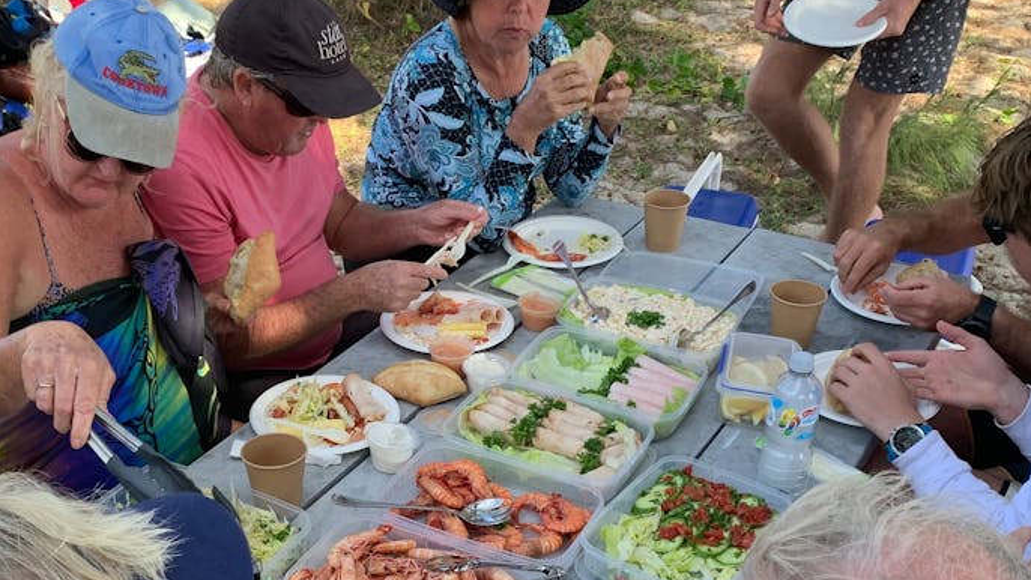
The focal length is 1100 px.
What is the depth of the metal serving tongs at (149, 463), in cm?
245.5
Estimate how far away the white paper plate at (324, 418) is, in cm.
287.7
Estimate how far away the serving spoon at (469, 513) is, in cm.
249.6
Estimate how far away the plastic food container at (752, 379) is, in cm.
297.7
